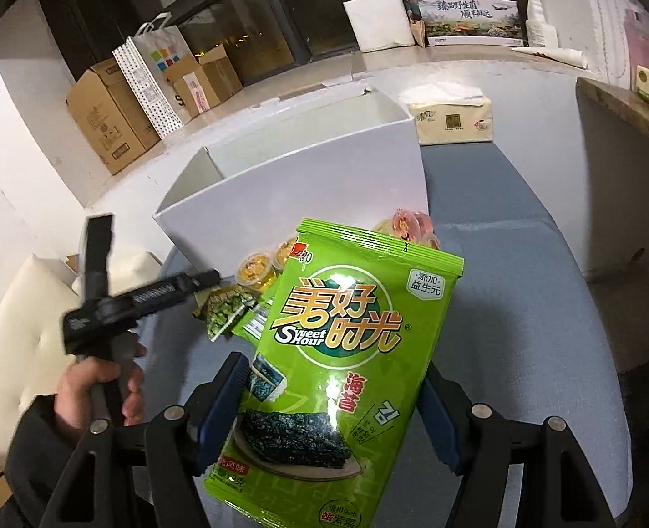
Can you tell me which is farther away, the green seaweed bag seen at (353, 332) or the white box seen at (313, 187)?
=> Looks like the white box.
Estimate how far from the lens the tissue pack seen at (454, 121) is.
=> About 357mm from the camera.
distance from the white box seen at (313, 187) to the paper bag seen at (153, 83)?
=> ~794mm
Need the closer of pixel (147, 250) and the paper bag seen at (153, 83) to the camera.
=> That would be the paper bag seen at (153, 83).
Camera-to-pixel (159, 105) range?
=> Depth: 670mm.
